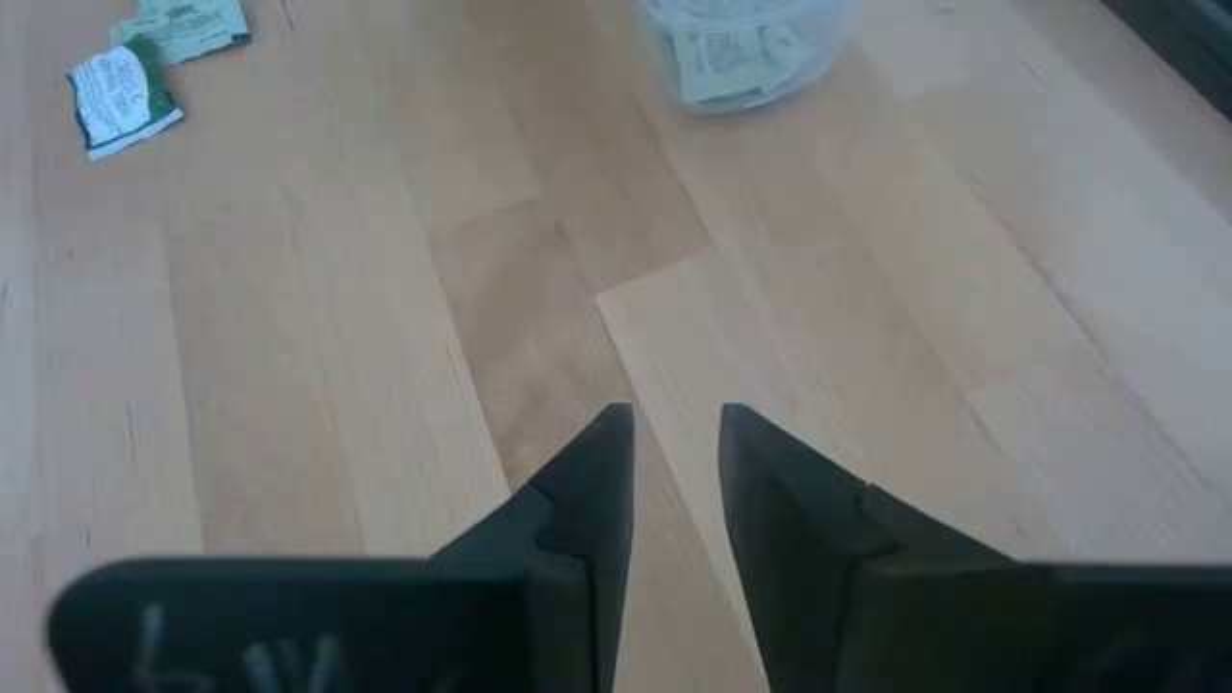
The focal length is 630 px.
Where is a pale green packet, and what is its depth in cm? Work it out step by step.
Pixel: (126, 106)
Edge pixels: (75, 116), (163, 78)
Size in the image = sqrt((163 - 75)**2 + (116 - 78)**2) = 96 px
Real size ~ 3.9 cm
Depth = focal length * real size / size in the image = 630 * 3.9 / 96 = 25.6 cm
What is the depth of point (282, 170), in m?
0.242
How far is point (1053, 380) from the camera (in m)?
0.192
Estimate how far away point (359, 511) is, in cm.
18.8
